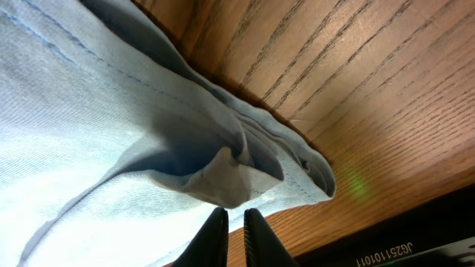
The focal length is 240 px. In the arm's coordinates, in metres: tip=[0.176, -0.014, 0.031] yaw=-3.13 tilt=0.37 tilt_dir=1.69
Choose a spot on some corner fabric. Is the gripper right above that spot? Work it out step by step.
Corner fabric: at (136, 147)
Going straight down, the gripper lands at: (233, 174)
Offset right in the picture: about -0.045 m
Offset up in the picture: about 0.008 m
Picture right, in the arm's axes = (cos(yaw), sin(yaw)) = (cos(-3.13), sin(-3.13)) = (-1.000, -0.012)
Picture up, in the arm's axes = (-sin(yaw), cos(yaw)) = (0.012, -1.000)
Move = offset right * picture right + offset up * picture up = -0.045 * (-1.000, -0.012) + 0.008 * (0.012, -1.000) = (0.045, -0.007) m
Target = tip + move = (0.176, -0.014) + (0.045, -0.007) = (0.221, -0.021) m
Length of the move = sqrt(0.045^2 + (-0.007)^2) = 0.046 m
Lined up (within 0.02 m)? 0.046 >= 0.02, so no
